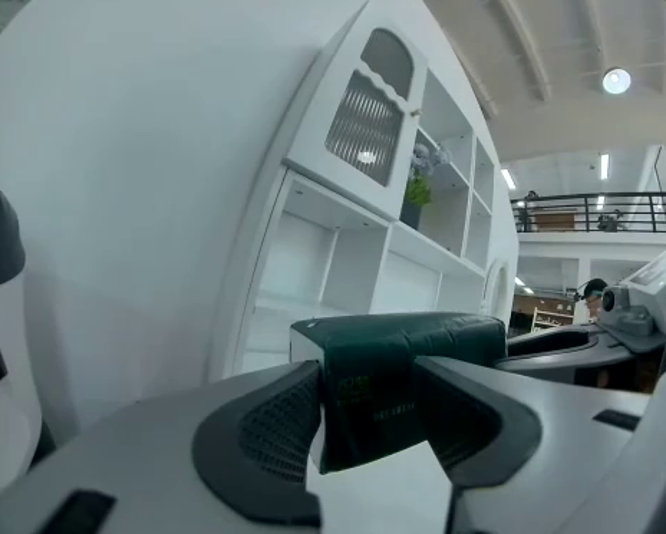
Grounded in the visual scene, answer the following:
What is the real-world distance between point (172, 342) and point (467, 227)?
1.016 metres

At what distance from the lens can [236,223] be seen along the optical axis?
0.543 m

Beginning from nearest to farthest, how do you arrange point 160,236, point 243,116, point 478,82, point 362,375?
point 362,375, point 160,236, point 243,116, point 478,82

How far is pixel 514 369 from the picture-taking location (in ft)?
0.358

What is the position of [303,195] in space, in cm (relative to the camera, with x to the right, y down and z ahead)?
(-6.4, -15.0, 44.7)

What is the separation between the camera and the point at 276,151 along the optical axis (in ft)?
1.207

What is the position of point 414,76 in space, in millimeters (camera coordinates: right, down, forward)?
(232, -587, 498)

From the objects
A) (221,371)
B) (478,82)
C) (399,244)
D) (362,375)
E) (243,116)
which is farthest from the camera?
(478,82)

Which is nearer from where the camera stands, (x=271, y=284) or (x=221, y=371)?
(x=221, y=371)

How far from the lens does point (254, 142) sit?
54.3cm

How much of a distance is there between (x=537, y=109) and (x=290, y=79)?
19.774ft

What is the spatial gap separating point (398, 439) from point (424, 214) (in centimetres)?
92.9

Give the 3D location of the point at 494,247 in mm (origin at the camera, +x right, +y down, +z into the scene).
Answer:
(1362, -158, 1531)

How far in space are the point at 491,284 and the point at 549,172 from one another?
5196 millimetres

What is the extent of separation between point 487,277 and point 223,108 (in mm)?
1889

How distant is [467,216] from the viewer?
0.732m

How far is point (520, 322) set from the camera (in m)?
5.733

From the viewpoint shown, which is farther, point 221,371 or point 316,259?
point 316,259

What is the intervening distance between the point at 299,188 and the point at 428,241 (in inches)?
15.92

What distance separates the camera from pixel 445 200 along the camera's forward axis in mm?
807

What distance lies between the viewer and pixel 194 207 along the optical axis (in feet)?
1.611

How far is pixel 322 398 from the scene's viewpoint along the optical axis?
0.307ft

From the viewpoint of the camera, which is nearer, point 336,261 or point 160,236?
point 160,236
